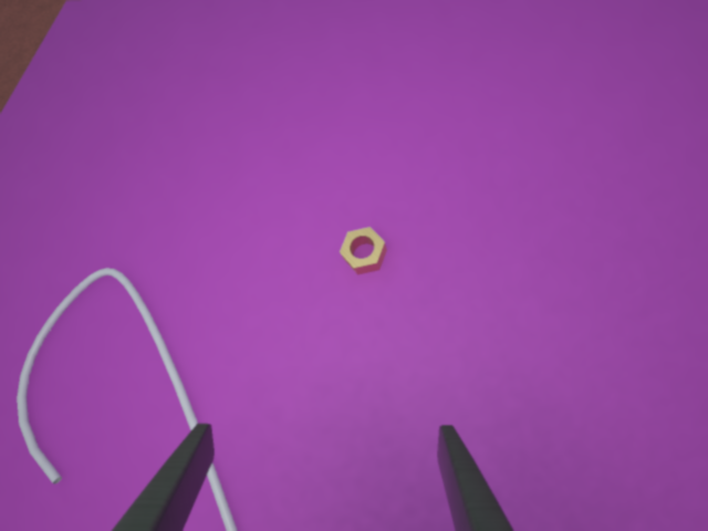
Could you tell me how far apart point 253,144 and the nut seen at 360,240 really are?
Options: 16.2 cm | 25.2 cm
16.2 cm
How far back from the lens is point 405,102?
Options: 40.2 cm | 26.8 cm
40.2 cm
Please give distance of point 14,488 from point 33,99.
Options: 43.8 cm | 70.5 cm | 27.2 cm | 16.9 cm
43.8 cm
